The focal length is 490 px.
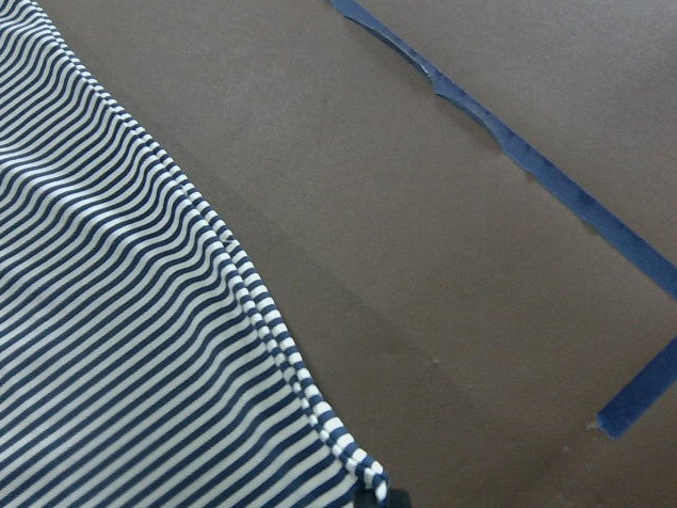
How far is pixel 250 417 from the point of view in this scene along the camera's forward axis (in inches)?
7.21

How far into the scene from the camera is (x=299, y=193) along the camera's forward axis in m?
0.220

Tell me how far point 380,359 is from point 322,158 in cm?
9.3

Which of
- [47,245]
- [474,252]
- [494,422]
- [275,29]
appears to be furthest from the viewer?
[275,29]

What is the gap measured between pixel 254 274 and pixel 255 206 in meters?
0.037

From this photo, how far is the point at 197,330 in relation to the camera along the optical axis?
0.654 feet

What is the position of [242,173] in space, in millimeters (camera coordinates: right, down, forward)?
(-44, -37, 227)

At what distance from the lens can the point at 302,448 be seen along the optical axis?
17.5 centimetres

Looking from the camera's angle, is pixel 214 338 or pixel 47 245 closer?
pixel 214 338

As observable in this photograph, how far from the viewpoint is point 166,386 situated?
19.5 cm

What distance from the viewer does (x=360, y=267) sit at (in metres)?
0.206

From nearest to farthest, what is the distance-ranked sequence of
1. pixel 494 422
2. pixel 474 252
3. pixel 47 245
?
pixel 494 422, pixel 474 252, pixel 47 245

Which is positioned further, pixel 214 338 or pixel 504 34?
pixel 504 34

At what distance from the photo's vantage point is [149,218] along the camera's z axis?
218 mm

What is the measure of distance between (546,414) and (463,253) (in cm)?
6.7

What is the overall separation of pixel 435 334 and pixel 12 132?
0.228 meters

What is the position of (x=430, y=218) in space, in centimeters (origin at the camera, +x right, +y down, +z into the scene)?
(3.9, -1.5, 20.8)

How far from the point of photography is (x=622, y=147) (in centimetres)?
20.5

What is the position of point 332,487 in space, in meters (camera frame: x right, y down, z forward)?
(-0.002, 0.079, 0.167)

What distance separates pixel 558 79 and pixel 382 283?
4.77 inches

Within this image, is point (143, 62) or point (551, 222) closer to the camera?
point (551, 222)

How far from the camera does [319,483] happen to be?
0.169m

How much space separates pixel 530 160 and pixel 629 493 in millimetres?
130
